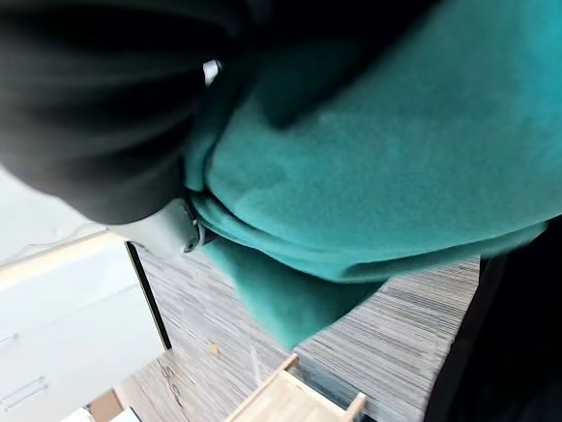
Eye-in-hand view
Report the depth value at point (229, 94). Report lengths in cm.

The camera is 7.1 centimetres from point (229, 94).

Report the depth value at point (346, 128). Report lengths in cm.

The camera is 8.1 centimetres from point (346, 128).

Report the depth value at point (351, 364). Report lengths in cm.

The camera is 106.5 centimetres from point (351, 364).

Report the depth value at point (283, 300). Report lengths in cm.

The camera is 10.5 centimetres from point (283, 300).

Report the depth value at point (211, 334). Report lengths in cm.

The camera is 163.0 centimetres from point (211, 334).

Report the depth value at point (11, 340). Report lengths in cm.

The camera is 146.1 centimetres from point (11, 340).

